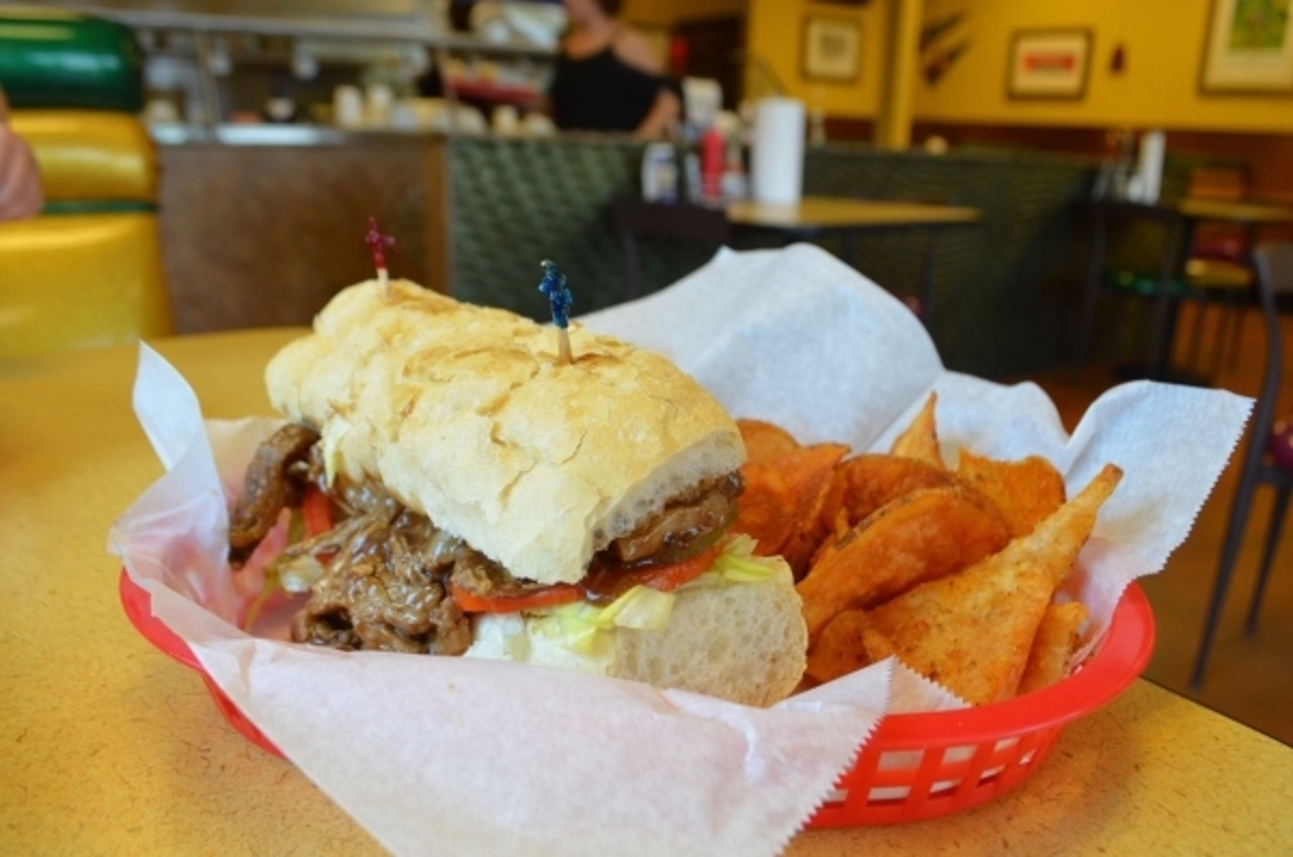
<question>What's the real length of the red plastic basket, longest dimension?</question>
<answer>20.3 cm.</answer>
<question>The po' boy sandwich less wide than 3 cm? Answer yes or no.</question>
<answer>No.</answer>
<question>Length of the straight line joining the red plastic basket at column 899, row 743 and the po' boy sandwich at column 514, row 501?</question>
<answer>10.1 cm.</answer>
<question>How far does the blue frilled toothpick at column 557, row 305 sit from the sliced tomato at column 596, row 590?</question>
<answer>6.7 cm.</answer>
